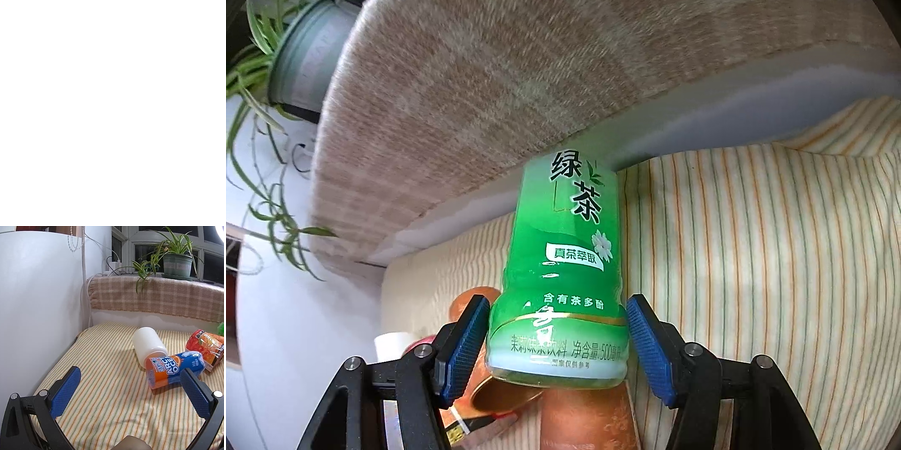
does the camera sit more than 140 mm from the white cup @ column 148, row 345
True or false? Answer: true
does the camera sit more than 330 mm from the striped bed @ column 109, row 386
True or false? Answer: false
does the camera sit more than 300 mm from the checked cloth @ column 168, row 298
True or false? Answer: true
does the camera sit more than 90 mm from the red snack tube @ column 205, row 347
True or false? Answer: true
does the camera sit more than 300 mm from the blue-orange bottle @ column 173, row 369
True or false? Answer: false
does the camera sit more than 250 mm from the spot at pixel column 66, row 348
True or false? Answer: true
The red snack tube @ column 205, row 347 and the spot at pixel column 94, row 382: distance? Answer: ~271 mm
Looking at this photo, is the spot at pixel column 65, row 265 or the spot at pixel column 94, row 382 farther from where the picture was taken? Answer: the spot at pixel column 65, row 265
